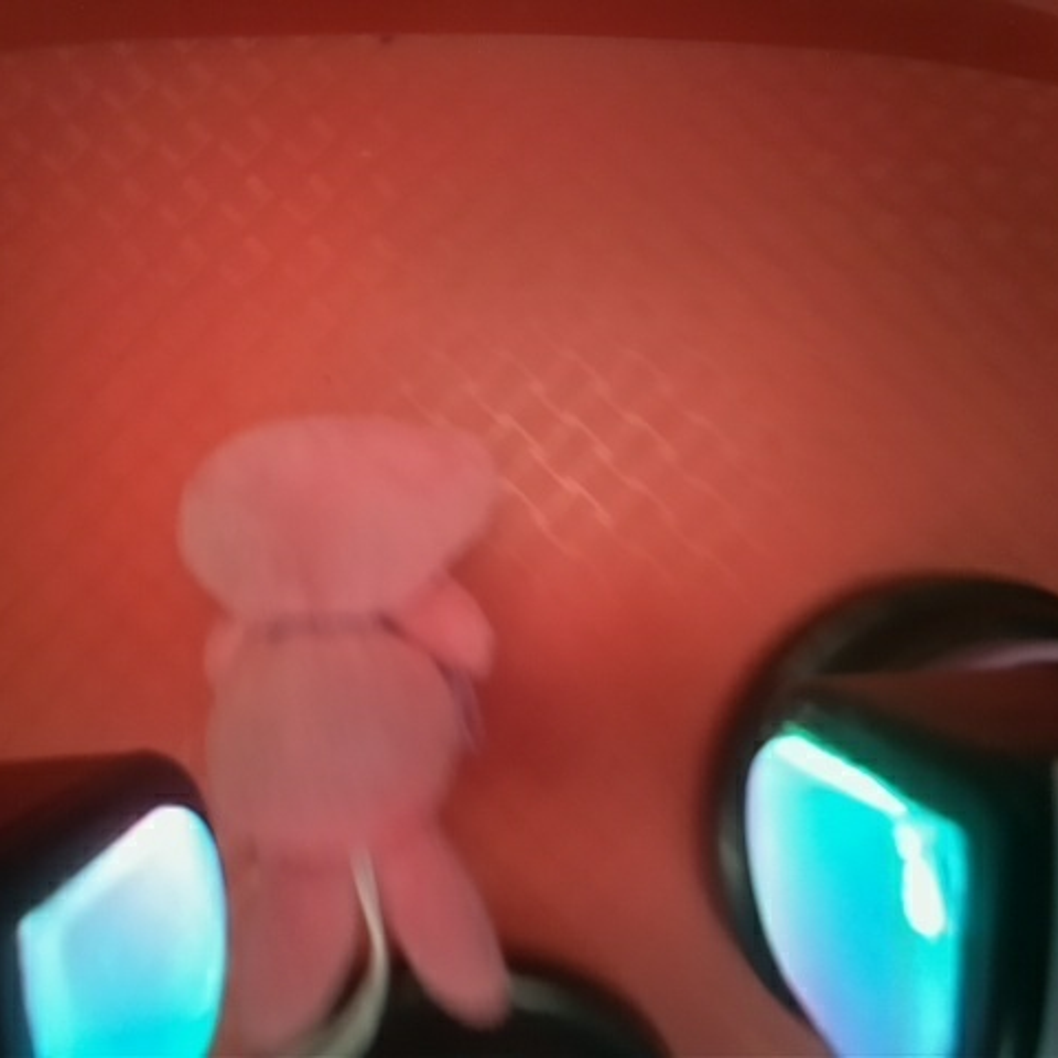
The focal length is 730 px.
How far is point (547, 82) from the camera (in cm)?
12.7
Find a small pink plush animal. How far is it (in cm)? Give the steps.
Pixel: (327, 527)
Opposite edges: (335, 419), (347, 972)
Size in pixels = sqrt((347 - 335)^2 + (972 - 419)^2) = 553 px
Real size: about 7.4 cm
Distance from the camera = focal length * real size / size in pixels = 730 * 7.4 / 553 = 9.8 cm
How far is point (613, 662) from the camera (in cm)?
12.7
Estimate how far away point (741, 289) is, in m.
0.128
